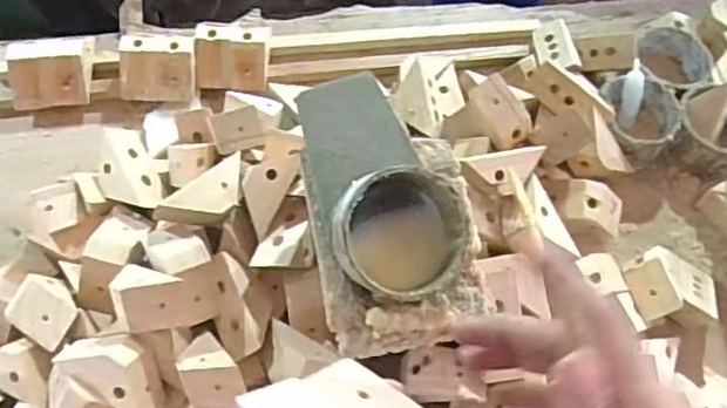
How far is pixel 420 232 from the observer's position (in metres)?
0.464

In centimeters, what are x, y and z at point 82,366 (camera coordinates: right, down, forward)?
(-20.4, 11.8, 49.4)

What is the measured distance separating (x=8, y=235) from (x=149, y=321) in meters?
0.225

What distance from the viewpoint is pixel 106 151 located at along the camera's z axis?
597 millimetres

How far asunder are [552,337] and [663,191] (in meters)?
0.449

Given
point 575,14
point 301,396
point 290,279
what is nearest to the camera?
point 301,396

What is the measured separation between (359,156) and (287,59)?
32.2cm

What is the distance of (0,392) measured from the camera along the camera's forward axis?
20.68 inches

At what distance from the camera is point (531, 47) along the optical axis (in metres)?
0.749

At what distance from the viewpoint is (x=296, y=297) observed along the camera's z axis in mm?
551

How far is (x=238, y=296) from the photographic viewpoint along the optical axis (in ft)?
1.798

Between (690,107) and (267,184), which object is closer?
(267,184)

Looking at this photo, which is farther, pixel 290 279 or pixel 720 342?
pixel 720 342

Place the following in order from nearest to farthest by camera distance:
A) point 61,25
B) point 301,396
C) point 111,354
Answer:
point 301,396, point 111,354, point 61,25

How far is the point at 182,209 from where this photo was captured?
543mm

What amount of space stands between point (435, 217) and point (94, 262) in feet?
0.933

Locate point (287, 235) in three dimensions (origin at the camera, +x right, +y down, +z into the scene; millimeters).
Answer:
(-62, 26, 561)

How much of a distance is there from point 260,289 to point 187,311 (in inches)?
2.75

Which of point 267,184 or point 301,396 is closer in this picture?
point 301,396

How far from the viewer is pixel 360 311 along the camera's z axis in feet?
1.521

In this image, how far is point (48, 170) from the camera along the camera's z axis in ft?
2.189

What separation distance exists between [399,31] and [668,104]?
11.99 inches

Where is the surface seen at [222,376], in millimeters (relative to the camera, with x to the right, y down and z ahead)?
(-103, 127, 497)
